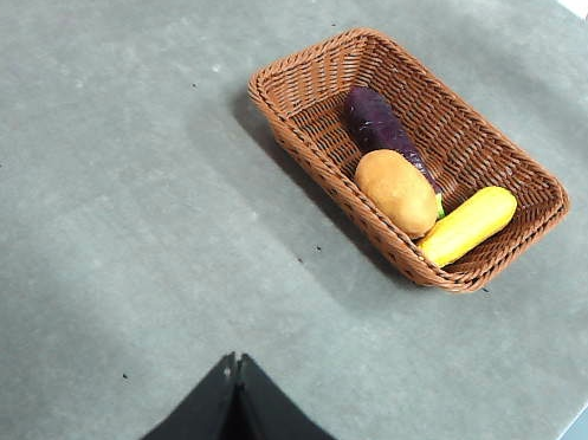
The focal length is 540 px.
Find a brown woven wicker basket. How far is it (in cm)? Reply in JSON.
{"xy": [298, 131], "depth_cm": 50.2}
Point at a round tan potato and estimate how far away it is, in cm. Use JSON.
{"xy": [400, 192], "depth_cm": 48.9}
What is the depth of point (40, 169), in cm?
51.4
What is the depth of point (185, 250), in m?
0.490
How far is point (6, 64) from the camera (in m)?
0.578
